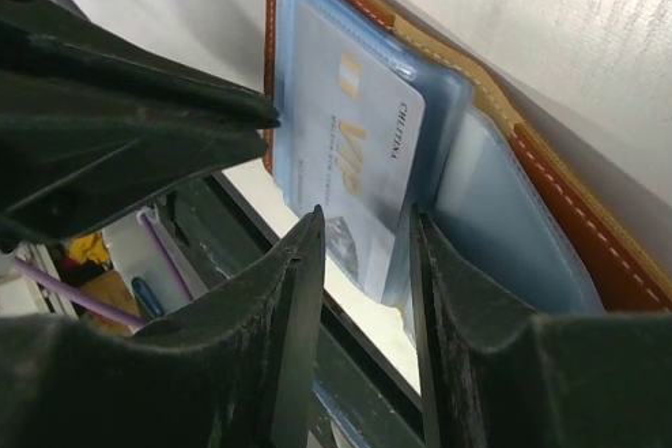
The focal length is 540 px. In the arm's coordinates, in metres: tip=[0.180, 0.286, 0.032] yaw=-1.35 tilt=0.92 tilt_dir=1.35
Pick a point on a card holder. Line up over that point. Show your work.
Card holder: pixel (631, 281)
Going straight down, the gripper lands at: (386, 214)
Offset right in the picture ≈ 0.067 m
Offset up in the picture ≈ 0.018 m, after correcting for the viewing angle (in raw pixels, the point is below the landing spot)
Picture right, in the arm's axes = (cos(yaw), sin(yaw)) = (cos(-1.35), sin(-1.35)) = (0.219, -0.976)
Picture up, in the arm's axes = (-sin(yaw), cos(yaw)) = (0.976, 0.219)
Move = offset right * picture right + offset up * picture up = 0.067 * (0.219, -0.976) + 0.018 * (0.976, 0.219) = (0.032, -0.061) m
Goal = tip + move = (0.180, 0.286) + (0.032, -0.061) = (0.212, 0.225) m
Distance to move = sqrt(0.032^2 + (-0.061)^2) = 0.069 m
Lined up before the move (within 0.02 m)? 0.069 >= 0.02, so no
